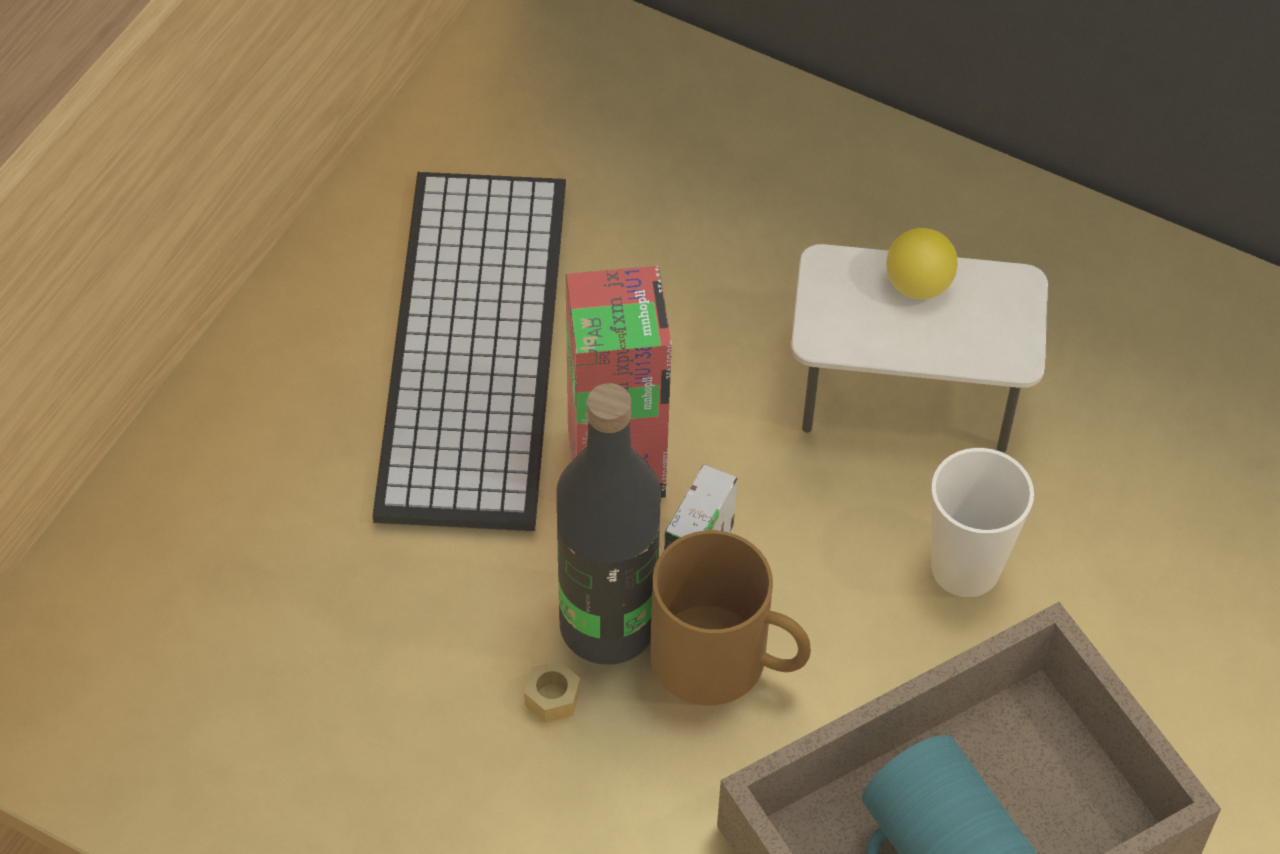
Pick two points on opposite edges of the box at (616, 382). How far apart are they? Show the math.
Actual span ≈ 7.8 cm
Edges: (567, 383), (669, 381)
Span in pixels = √((669 − 567)² + (383 − 381)²) = 102 px
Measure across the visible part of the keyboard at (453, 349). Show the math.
Actual span ≈ 12.9 cm
Edges: (395, 344), (550, 358)
Span in pixels = √((550 − 395)² + (358 − 344)²) = 156 px
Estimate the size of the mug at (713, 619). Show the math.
Actual span ≈ 13.3 cm
Edges: (674, 541), (749, 690)
Span in pixels = √((749 − 674)² + (690 − 541)²) = 167 px
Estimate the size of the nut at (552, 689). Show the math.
Actual span ≈ 4.7 cm
Edges: (544, 721), (560, 662)
Span in pixels = √((560 − 544)² + (721 − 662)²) = 61 px
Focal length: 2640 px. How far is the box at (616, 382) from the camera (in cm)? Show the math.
Distance from the camera = focal length × actual span ÷ span in pixels = 2640 × 7.8 ÷ 102 = 201.9 cm
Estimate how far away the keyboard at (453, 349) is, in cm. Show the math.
Distance from the camera = focal length × actual span ÷ span in pixels = 2640 × 12.9 ÷ 156 = 218.3 cm
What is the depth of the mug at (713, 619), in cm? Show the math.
Distance from the camera = focal length × actual span ÷ span in pixels = 2640 × 13.3 ÷ 167 = 210.3 cm
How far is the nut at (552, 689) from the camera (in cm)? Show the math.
Distance from the camera = focal length × actual span ÷ span in pixels = 2640 × 4.7 ÷ 61 = 203.4 cm
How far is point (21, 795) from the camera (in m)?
1.977
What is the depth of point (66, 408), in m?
2.057
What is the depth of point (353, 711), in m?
2.021
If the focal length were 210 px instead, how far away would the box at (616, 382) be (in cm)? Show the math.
Distance from the camera = focal length × actual span ÷ span in pixels = 210 × 7.8 ÷ 102 = 16.1 cm
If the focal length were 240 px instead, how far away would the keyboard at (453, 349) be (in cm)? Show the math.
Distance from the camera = focal length × actual span ÷ span in pixels = 240 × 12.9 ÷ 156 = 19.8 cm
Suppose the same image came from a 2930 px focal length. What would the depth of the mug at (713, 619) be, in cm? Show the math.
Distance from the camera = focal length × actual span ÷ span in pixels = 2930 × 13.3 ÷ 167 = 233.3 cm
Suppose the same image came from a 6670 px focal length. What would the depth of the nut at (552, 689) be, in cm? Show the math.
Distance from the camera = focal length × actual span ÷ span in pixels = 6670 × 4.7 ÷ 61 = 513.9 cm
